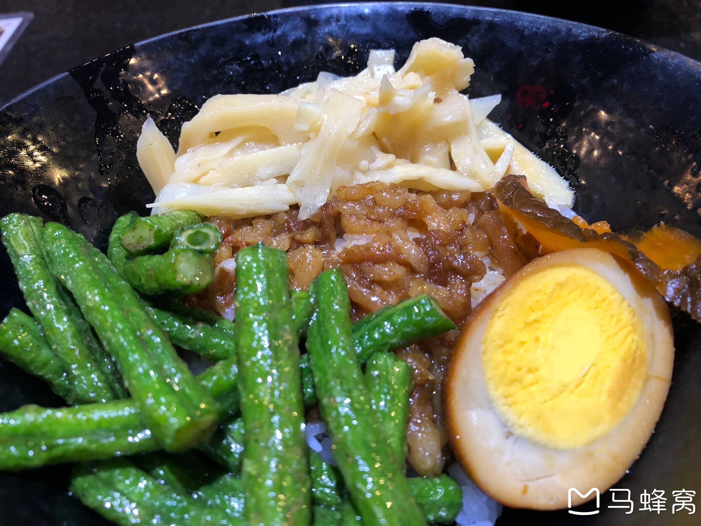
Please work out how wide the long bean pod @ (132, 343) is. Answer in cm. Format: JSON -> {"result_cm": 1}
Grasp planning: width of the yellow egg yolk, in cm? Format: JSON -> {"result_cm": 3}
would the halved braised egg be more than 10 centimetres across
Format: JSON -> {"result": false}
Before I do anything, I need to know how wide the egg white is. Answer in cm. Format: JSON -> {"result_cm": 4}
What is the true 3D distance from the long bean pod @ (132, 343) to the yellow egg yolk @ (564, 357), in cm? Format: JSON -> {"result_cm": 8}
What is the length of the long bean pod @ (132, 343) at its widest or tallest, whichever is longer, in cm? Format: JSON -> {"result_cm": 5}
